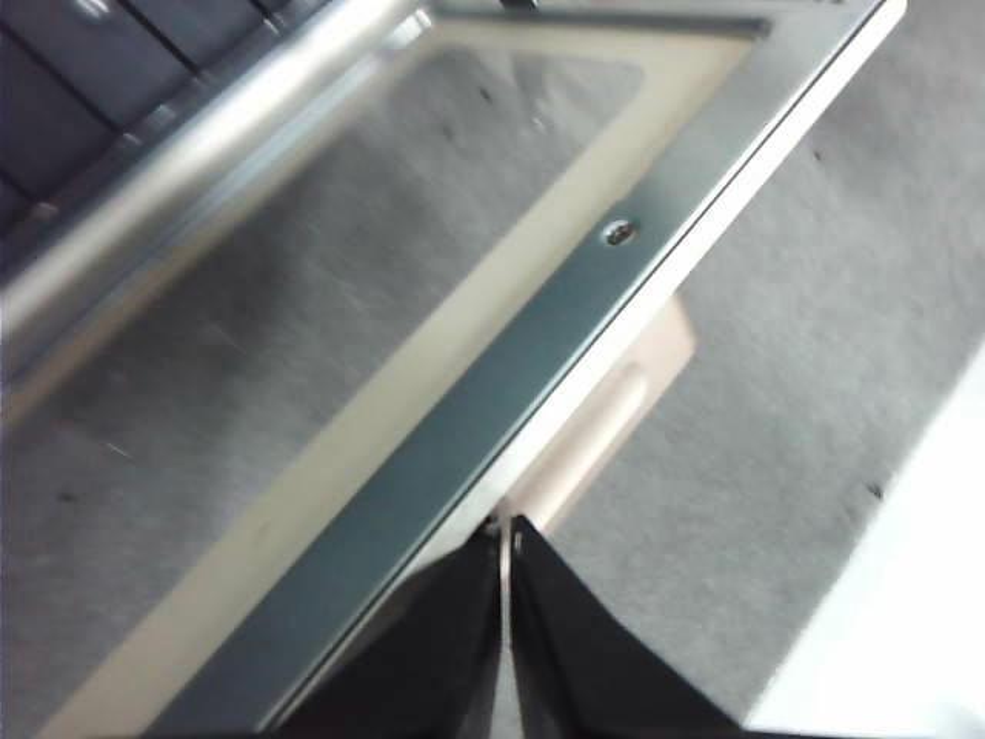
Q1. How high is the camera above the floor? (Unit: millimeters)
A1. 275

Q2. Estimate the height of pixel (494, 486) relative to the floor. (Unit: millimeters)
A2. 173

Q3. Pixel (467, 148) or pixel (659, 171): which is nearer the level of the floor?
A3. pixel (467, 148)

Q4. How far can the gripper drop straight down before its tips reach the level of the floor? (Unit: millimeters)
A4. 154

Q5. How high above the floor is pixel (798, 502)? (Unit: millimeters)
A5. 0

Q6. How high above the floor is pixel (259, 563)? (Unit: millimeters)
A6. 150

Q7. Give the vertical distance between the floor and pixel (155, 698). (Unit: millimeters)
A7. 153

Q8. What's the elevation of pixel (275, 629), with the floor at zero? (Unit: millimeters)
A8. 164

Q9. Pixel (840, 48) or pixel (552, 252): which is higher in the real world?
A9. pixel (840, 48)

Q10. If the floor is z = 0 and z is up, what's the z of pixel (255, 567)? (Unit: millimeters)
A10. 150

